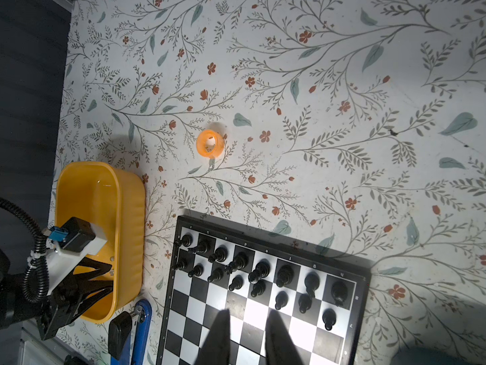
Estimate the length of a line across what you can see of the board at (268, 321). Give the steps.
Real size ~ 28.5 cm
Edge pixels: (164, 306), (358, 334)
Size in the image = sqrt((358 - 164)**2 + (334 - 306)**2) = 196 px
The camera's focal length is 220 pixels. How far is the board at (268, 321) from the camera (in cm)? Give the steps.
Depth = focal length * real size / size in the image = 220 * 28.5 / 196 = 32.0 cm
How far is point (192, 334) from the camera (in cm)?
34.7
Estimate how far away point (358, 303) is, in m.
0.258
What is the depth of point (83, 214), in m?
0.444
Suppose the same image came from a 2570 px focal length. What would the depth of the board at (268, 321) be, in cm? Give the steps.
Depth = focal length * real size / size in the image = 2570 * 28.5 / 196 = 373.7 cm
